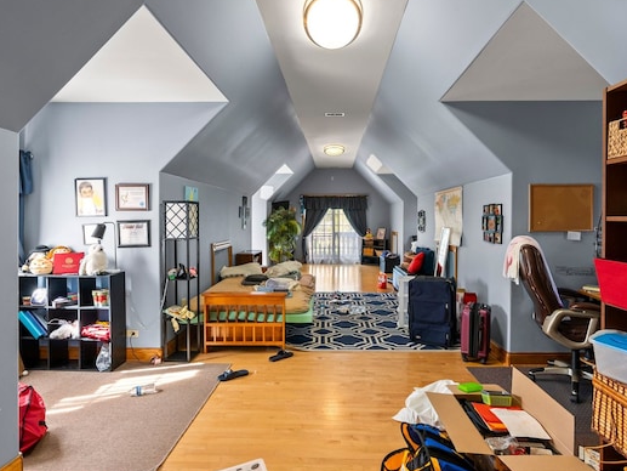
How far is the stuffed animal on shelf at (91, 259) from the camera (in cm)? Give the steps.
Endpoints: (93, 244), (93, 275)
Real size: about 29.5 cm
Apparent size = 275 - 244 = 31 px
Focal length: about 360 px
Depth = focal length * real size / apparent size = 360 * 29.5 / 31 = 342.6 cm
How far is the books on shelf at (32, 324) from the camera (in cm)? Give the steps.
Endpoints: (18, 311), (46, 337)
Real size: about 36.0 cm
Apparent size = sqrt((46 - 18)^2 + (337 - 311)^2) = 38 px
Depth = focal length * real size / apparent size = 360 * 36.0 / 38 = 341.1 cm
